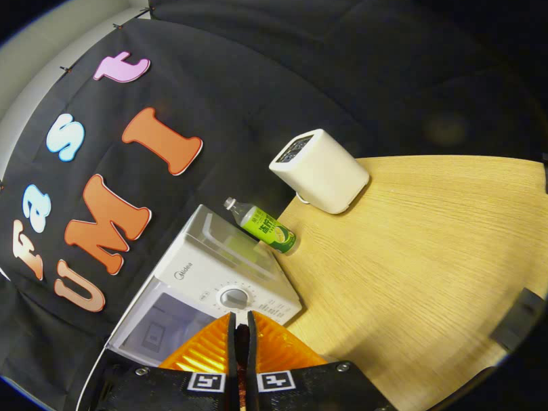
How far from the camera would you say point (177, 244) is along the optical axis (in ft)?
0.837

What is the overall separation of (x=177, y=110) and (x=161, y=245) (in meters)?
0.559

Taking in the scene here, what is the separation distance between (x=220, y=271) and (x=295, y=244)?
25.4 centimetres

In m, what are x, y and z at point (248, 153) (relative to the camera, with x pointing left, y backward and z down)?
(0.081, -0.717, -0.203)

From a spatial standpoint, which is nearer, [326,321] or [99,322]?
[326,321]

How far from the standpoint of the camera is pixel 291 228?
592 mm

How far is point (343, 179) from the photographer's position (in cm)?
40.0

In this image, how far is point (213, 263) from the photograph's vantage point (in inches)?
10.45

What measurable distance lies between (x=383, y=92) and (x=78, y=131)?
1132 mm

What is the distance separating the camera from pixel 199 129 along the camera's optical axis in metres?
0.666

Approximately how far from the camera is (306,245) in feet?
1.563

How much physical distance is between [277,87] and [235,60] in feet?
0.692

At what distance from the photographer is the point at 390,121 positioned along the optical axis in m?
0.659

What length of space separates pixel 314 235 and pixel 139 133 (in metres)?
0.681

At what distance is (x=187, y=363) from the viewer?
66 millimetres

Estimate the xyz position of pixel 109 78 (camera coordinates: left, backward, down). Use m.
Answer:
(0.630, -0.539, -0.617)

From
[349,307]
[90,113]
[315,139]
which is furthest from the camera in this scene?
[90,113]

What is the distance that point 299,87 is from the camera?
28.38 inches

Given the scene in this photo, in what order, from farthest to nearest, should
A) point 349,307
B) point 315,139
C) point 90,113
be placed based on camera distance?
point 90,113
point 315,139
point 349,307

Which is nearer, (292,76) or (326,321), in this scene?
(326,321)

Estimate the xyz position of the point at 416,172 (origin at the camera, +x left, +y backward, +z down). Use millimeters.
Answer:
(-261, -325, -70)

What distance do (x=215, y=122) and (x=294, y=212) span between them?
0.434 meters

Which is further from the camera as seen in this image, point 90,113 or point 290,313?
point 90,113
